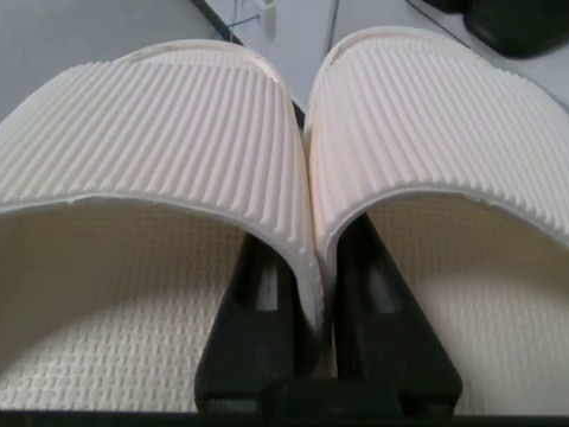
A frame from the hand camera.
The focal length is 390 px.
* **camera range to the point at (261,33) (millimeters):** 463
* **camera range to the point at (541,43) (millimeters):** 348
* **camera range to the point at (288,18) (millimeters):** 411
